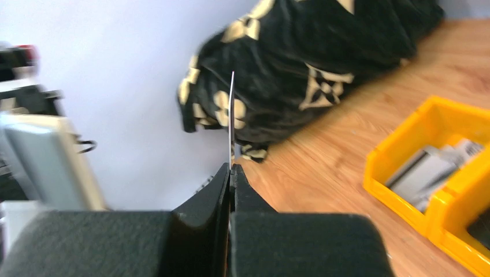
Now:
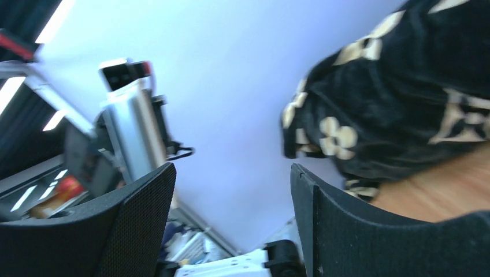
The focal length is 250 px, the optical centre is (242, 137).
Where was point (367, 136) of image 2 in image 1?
[253, 106]
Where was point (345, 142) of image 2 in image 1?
[237, 113]
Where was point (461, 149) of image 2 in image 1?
[320, 112]
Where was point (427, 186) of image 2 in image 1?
[300, 143]
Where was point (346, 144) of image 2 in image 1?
[237, 115]
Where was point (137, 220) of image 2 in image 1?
on the gripper
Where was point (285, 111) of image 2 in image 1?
[180, 87]
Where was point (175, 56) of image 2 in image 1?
[41, 26]
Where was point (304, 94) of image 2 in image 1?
[197, 70]
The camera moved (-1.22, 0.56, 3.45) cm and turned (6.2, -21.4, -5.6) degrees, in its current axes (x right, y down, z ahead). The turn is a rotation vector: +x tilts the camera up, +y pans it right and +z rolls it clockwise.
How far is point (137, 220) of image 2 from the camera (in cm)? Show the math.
Match in image 1: it moves with the camera, so can't triangulate
Depth ≈ 9.4 cm
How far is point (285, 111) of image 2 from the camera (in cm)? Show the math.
Match in image 1: (180, 87)
Lens distortion: small
Corrected for the turn = (180, 87) rotated by (-6.2, 21.4, 5.6) degrees = (279, 114)
Disparity in x = 279 - 285 = -6 px, too small to triangulate
Depth ≈ 64.3 cm
